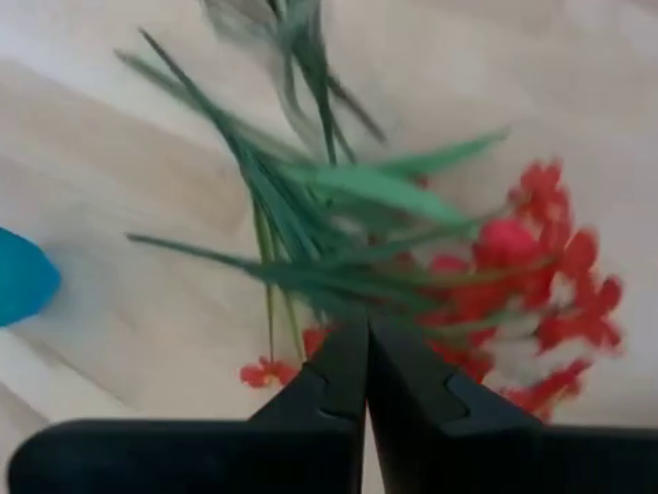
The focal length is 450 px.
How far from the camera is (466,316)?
249 mm

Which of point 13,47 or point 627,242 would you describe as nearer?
point 627,242

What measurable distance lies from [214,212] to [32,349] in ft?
0.610

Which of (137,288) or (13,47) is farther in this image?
(13,47)

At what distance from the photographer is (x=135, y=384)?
0.312 metres

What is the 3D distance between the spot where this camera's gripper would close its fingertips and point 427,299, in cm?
14.6

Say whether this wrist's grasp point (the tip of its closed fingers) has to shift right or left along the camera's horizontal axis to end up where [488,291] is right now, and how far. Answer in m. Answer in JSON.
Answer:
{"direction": "right", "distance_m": 0.079}

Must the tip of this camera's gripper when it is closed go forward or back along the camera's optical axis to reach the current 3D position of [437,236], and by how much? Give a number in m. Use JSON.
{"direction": "forward", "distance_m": 0.151}

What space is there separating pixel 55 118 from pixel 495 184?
341 mm

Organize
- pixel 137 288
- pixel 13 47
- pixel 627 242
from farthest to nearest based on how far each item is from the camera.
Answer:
pixel 13 47 → pixel 137 288 → pixel 627 242

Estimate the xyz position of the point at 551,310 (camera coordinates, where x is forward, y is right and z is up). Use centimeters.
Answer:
(24.5, 12.3, -3.5)

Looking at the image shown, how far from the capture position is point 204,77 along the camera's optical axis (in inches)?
12.66

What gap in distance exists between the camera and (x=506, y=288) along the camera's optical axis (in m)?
0.245

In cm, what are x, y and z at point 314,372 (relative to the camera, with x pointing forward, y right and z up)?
(7.1, -0.2, -2.0)

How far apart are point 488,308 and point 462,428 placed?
0.206 m

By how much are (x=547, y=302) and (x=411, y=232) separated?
0.084m

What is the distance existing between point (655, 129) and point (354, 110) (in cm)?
17.0

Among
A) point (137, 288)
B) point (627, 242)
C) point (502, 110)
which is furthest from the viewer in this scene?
point (137, 288)

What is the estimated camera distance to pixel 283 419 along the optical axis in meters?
0.057

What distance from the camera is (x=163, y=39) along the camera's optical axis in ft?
1.097

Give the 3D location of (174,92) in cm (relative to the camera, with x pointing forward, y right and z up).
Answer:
(32.7, -11.4, 11.4)

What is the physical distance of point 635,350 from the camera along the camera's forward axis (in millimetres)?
234

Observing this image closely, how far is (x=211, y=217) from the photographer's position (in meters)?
0.309

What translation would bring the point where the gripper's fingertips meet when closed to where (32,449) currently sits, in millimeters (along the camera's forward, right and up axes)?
(-75, -33, 3)

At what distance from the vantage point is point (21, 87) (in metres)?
0.369

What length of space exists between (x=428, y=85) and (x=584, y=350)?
0.585 ft

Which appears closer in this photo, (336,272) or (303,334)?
(336,272)
